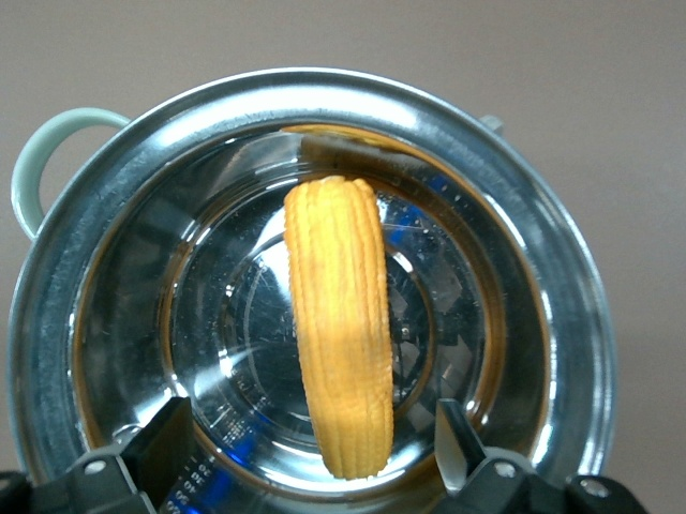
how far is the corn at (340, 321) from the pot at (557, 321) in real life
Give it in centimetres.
8.8 cm
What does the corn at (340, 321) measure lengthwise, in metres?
0.147 m
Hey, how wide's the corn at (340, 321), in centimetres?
4.3 cm
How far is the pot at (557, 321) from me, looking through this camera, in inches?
6.3 in
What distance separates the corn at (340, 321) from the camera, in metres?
0.182 m
